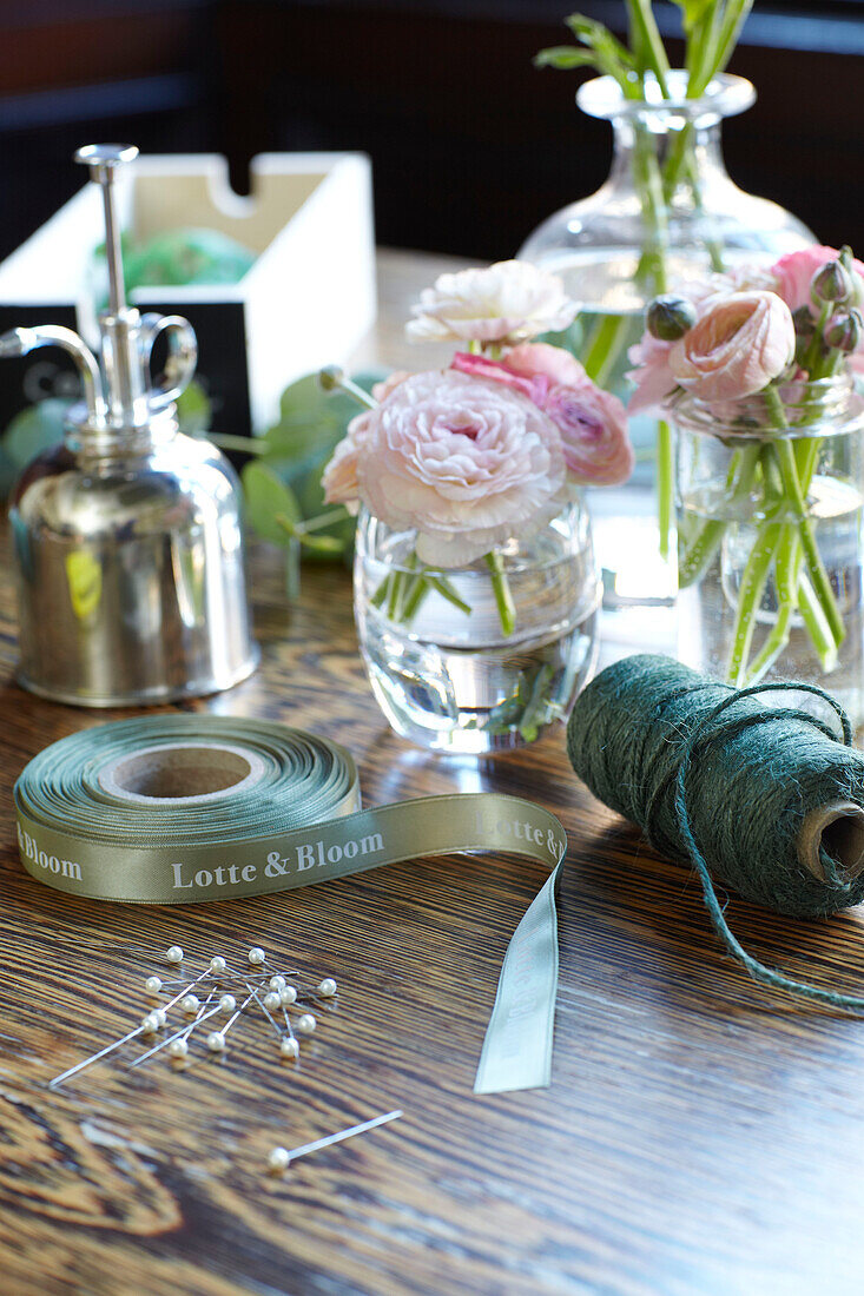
Question: what length is the large clear glass bottle
Answer in mm.
Answer: ~183 mm

Question: 40 mm wide hole, the clear glass vase with flowers at pixel (x=479, y=518) pass or not
Answer: nope

Question: For the log: distance between the large clear glass bottle at pixel (x=635, y=264) and the clear glass vase with flowers at pixel (x=479, y=518), in mm?
Answer: ~172 mm

Question: If you measured the clear glass vase with flowers at pixel (x=479, y=518) with a tape, what would you get along its longest side, in mm?
Answer: ~136 mm

Question: Length of the straight line joining the spool of olive green ribbon at pixel (x=275, y=840) and the single pin at pixel (x=292, y=1155), in mm?
Answer: ~110 mm

